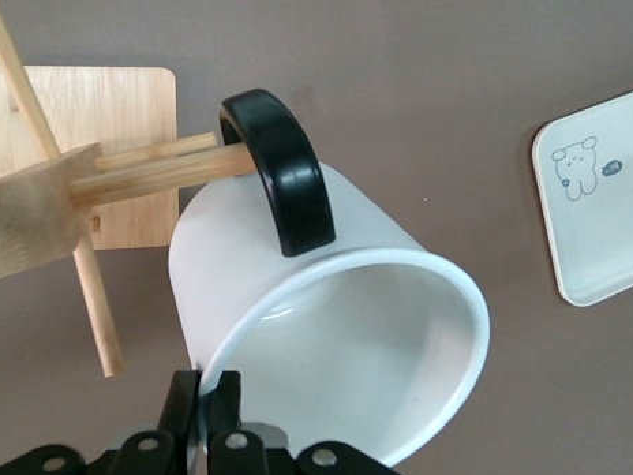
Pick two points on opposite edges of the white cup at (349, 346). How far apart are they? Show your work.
Real size ≈ 11.6 cm
Edge pixels: (183, 215), (445, 422)
Size in the image = √((445 − 183)² + (422 − 215)²) = 334 px
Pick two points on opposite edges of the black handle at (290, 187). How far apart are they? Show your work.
Real size ≈ 5.0 cm
Edge pixels: (241, 94), (321, 245)
Size in the image = √((321 − 241)² + (245 − 94)²) = 171 px
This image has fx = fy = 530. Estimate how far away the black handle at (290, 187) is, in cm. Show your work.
Distance = focal length × real size / size in the image = 530 × 5.0 / 171 = 15.5 cm
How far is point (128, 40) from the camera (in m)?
0.465
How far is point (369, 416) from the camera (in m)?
0.190
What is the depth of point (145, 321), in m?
0.502
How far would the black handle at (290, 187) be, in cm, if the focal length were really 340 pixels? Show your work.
Distance = focal length × real size / size in the image = 340 × 5.0 / 171 = 9.9 cm
